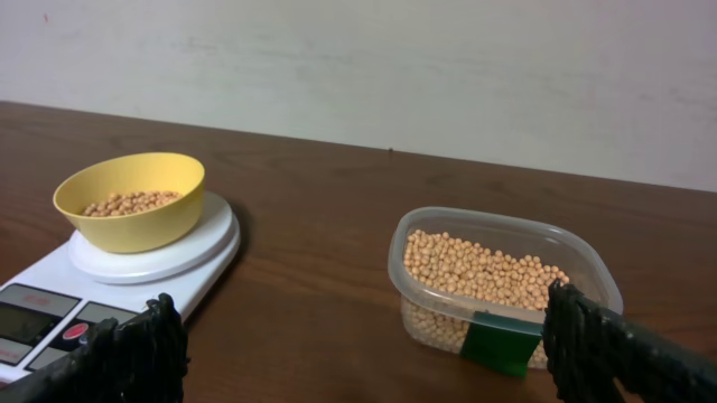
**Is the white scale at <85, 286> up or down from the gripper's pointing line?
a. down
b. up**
a. down

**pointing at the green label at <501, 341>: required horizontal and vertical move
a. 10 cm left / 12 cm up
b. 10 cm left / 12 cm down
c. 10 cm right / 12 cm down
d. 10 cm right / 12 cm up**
c. 10 cm right / 12 cm down

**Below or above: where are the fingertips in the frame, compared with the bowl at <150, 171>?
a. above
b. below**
b. below

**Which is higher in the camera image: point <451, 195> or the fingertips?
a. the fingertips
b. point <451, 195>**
b. point <451, 195>

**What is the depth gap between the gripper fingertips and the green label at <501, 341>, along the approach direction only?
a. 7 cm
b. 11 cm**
b. 11 cm

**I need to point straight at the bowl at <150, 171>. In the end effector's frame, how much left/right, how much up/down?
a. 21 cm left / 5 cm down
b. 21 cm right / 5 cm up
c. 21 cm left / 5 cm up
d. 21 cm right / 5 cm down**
a. 21 cm left / 5 cm down

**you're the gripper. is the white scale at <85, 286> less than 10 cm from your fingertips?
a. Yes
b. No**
b. No

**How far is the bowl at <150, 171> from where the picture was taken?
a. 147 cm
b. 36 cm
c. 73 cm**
b. 36 cm

